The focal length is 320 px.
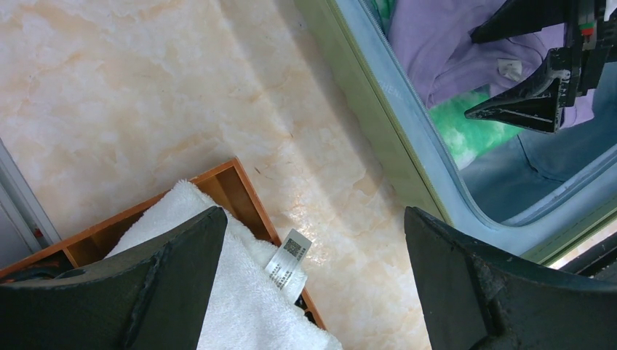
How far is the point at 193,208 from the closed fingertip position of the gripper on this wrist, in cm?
16.2

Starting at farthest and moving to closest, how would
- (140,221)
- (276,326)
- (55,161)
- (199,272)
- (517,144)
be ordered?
1. (517,144)
2. (55,161)
3. (140,221)
4. (276,326)
5. (199,272)

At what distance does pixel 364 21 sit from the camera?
27.1 cm

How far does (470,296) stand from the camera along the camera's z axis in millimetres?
87

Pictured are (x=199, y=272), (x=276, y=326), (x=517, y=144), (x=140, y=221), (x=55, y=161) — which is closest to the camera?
(x=199, y=272)

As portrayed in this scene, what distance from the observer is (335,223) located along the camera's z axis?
0.378 meters

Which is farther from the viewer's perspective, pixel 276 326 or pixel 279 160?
pixel 279 160

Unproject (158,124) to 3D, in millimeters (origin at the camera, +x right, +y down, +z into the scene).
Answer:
(-166, -54, 334)

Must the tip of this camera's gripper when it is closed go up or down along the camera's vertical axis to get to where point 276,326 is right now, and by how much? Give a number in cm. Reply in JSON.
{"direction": "down", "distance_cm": 10.0}

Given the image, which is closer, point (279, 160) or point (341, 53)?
point (341, 53)

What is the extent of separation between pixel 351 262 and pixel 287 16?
0.980 feet

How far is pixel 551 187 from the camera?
36.3 cm

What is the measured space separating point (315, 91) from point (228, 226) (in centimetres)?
18.3

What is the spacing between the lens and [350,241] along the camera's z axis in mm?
383

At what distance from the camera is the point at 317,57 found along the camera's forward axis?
365 millimetres

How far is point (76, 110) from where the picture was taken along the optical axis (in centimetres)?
31.7

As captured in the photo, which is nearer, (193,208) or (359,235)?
(193,208)

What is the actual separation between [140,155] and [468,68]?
1.177 feet

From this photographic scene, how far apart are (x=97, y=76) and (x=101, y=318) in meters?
0.339

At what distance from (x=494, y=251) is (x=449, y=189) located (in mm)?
211

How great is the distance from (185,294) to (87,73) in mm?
319

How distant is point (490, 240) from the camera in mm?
300

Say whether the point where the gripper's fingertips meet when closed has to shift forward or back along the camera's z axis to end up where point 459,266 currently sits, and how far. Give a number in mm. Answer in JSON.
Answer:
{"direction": "back", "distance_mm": 56}

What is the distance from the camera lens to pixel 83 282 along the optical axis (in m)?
0.063

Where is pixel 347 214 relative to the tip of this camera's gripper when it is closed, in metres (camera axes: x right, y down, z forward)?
(0.041, 0.028, 0.232)

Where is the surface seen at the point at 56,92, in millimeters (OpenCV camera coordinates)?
(-259, -83, 313)

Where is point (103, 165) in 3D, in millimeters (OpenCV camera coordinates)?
(-219, -10, 324)
